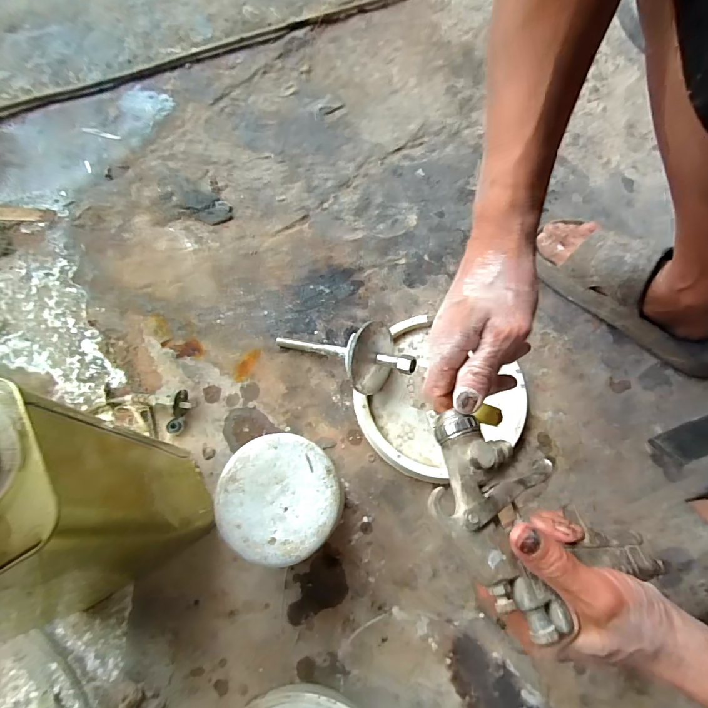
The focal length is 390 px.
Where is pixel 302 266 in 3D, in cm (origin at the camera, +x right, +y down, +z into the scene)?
(-7.2, -12.3, 54.8)

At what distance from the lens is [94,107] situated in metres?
0.659

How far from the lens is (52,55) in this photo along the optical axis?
0.695 metres

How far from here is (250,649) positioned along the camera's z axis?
39.2cm

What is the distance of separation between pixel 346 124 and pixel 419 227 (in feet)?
0.776

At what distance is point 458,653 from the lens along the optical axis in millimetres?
395

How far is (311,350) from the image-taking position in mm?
495

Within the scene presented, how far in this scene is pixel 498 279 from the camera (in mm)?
262

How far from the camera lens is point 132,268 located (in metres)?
0.553

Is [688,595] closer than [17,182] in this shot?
Yes

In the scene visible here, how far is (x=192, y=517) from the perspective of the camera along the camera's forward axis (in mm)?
392

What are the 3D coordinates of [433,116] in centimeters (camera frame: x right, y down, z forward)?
(13.3, -39.6, 65.1)

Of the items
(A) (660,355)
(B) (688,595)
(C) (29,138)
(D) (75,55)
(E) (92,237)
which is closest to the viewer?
(B) (688,595)

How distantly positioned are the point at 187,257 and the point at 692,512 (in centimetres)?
65.7

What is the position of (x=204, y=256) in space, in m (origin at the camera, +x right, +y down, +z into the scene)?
(-0.213, -0.139, 0.559)

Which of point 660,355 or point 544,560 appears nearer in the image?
point 544,560

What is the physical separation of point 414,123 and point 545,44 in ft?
1.490

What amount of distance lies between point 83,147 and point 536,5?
26.94 inches

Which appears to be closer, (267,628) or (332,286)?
(267,628)

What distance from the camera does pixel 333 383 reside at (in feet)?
1.609

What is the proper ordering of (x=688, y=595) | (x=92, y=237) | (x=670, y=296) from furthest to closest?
(x=92, y=237) → (x=670, y=296) → (x=688, y=595)

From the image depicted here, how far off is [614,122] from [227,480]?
0.784m

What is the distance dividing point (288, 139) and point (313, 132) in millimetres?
42
